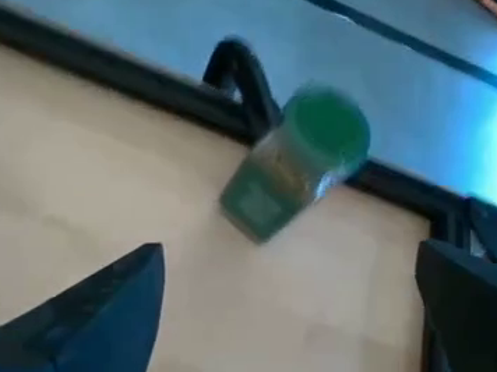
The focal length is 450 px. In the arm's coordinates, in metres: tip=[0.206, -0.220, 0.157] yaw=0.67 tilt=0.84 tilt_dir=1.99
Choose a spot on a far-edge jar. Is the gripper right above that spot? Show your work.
Far-edge jar: pixel (298, 162)
Where the gripper would land: (186, 347)
Offset right in the image ≈ 0.033 m
Offset up in the image ≈ 0.074 m
Image right, in the arm's axes = (cos(yaw), sin(yaw)) = (cos(0.67), sin(0.67)) = (0.784, 0.621)
Image up, in the arm's axes = (-sin(yaw), cos(yaw)) = (-0.621, 0.784)
Move = offset right * image right + offset up * image up = 0.033 * (0.784, 0.621) + 0.074 * (-0.621, 0.784) = (-0.020, 0.079) m
Target = tip + move = (0.206, -0.220) + (-0.020, 0.079) = (0.186, -0.141) m
Distance to move = sqrt((-0.020)^2 + 0.079^2) = 0.081 m
Lined up (within 0.02 m)? 0.081 >= 0.02, so no
